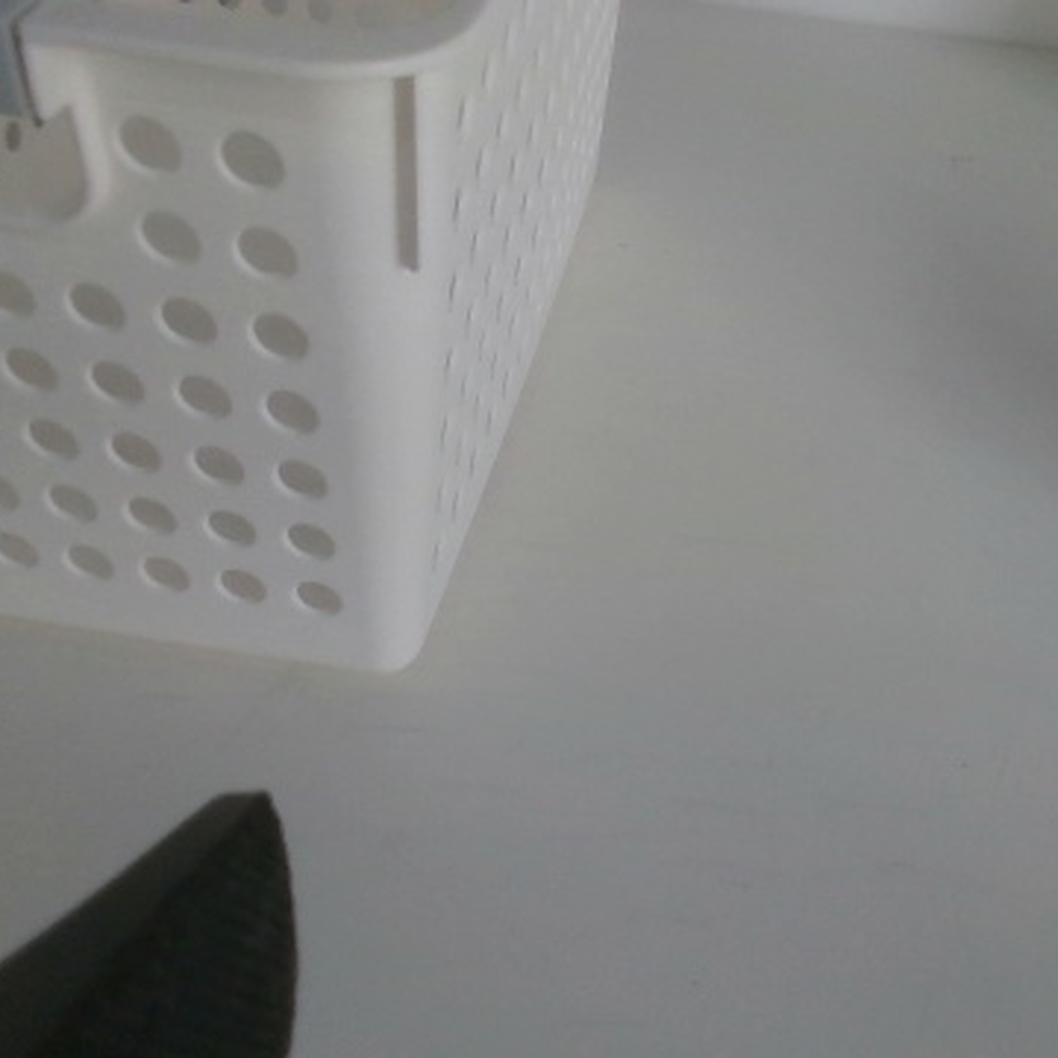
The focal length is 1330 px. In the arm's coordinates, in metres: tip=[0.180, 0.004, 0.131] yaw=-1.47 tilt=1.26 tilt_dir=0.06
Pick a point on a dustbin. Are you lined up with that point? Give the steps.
Dustbin: pixel (227, 383)
Going straight down, the gripper lands: below the picture
Error right in the picture ~ -0.074 m
Error up in the picture ~ 0.120 m
Picture right, in the arm's axes = (cos(yaw), sin(yaw)) = (cos(-1.47), sin(-1.47)) = (0.101, -0.995)
Picture up, in the arm's axes = (-sin(yaw), cos(yaw)) = (0.995, 0.101)
Move = error right * picture right + error up * picture up = -0.074 * (0.101, -0.995) + 0.120 * (0.995, 0.101) = (0.112, 0.086) m
Goal = tip + move = (0.180, 0.004) + (0.112, 0.086) = (0.292, 0.090) m
Length of the move = sqrt(0.112**2 + 0.086**2) = 0.141 m
Lined up (within 0.02 m)? 0.141 >= 0.02, so no
